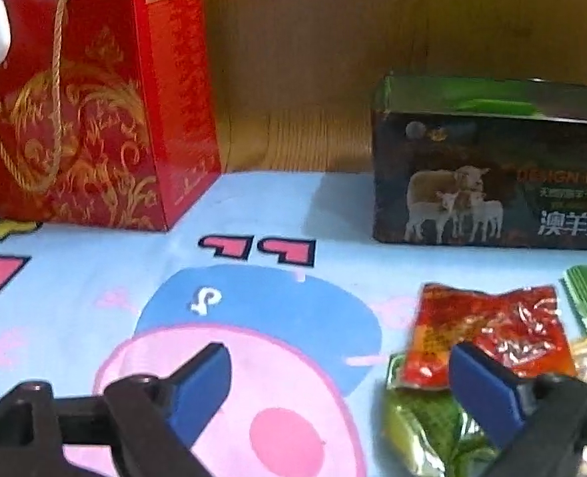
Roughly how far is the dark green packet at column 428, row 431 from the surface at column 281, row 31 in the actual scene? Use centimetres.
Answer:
I get 32.3 cm.
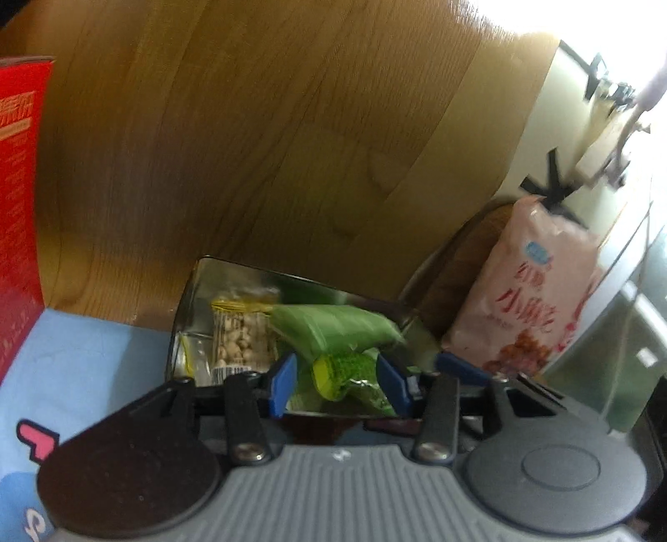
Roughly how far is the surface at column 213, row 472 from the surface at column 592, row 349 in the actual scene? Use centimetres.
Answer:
I get 64.0 cm.
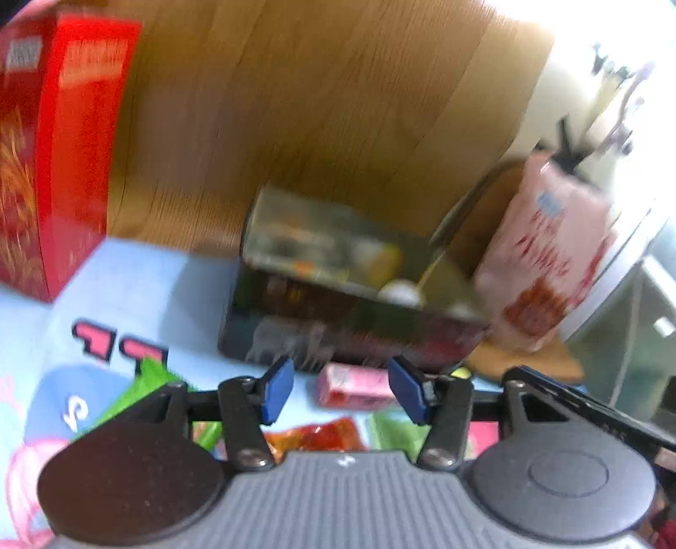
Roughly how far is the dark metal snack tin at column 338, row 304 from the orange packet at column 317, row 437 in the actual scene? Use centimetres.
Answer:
I get 8.6 cm.
